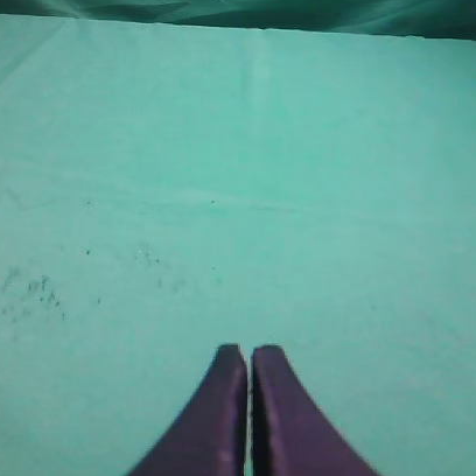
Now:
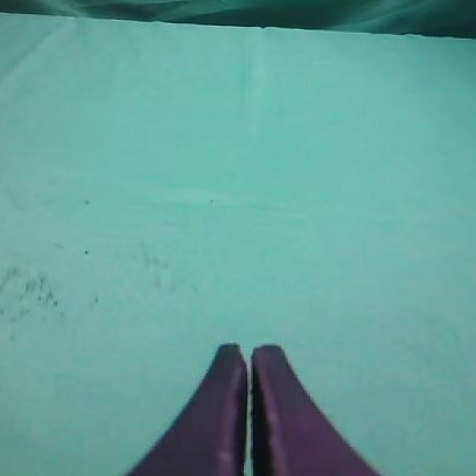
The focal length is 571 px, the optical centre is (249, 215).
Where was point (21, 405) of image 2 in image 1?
[23, 405]
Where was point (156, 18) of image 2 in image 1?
[157, 19]
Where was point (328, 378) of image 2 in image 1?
[329, 378]
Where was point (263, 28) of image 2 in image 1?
[263, 30]
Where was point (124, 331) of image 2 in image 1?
[125, 332]
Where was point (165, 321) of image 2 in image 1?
[166, 321]
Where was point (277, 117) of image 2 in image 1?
[277, 118]
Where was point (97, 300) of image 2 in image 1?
[99, 300]
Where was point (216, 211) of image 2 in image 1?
[217, 212]
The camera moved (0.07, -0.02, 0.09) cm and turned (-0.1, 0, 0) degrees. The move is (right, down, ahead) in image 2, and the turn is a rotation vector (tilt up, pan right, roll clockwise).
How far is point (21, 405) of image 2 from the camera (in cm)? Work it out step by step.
In image 1: (23, 405)
Lens distortion: small
With the camera's turn undone = (23, 405) rotated by (0.1, 0, 0) degrees = (23, 404)
Disparity in x = 23 − 21 = 2 px, too small to triangulate
Estimated depth ≈ 26.9 cm
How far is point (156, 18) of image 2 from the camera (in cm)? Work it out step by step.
In image 1: (157, 19)
Lens distortion: small
With the camera's turn undone = (157, 19) rotated by (0.1, 0, 0) degrees = (157, 18)
Disparity in x = 157 − 156 = 1 px, too small to triangulate
Estimated depth ≈ 72.1 cm
